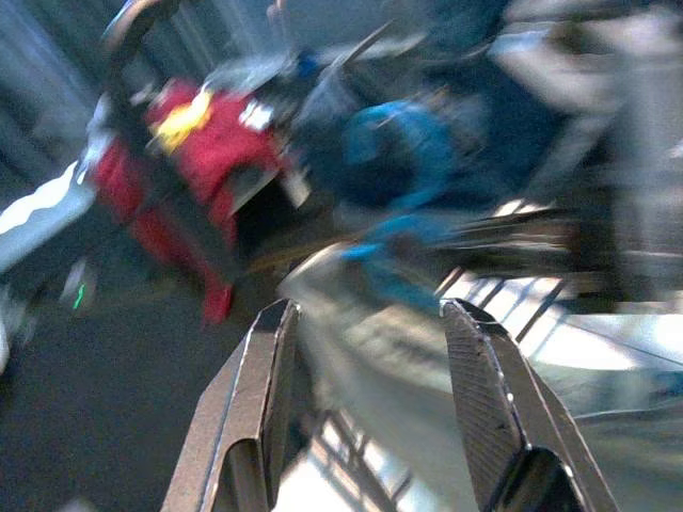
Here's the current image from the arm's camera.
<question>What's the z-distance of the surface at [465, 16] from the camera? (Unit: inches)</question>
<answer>15.0</answer>
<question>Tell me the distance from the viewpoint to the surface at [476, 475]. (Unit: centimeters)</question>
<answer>8.0</answer>
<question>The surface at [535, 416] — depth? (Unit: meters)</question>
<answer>0.070</answer>
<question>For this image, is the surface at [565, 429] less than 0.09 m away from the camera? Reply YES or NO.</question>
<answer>YES.</answer>
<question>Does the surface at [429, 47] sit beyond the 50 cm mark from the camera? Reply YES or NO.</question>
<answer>NO.</answer>
